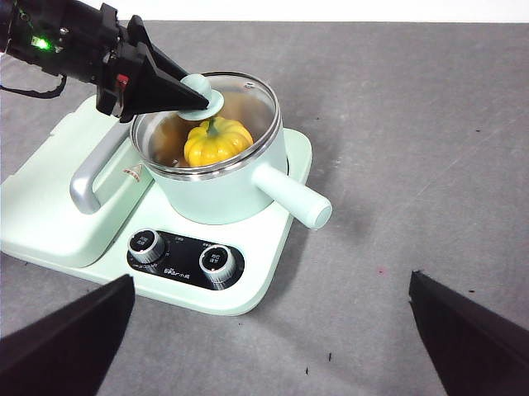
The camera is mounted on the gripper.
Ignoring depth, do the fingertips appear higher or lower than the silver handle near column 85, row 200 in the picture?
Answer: lower
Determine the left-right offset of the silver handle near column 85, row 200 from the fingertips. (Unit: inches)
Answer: 7.7 inches to the left
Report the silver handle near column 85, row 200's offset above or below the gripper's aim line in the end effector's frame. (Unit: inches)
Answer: 2.9 inches down
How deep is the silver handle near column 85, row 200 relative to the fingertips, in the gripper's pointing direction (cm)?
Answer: approx. 26.5 centimeters
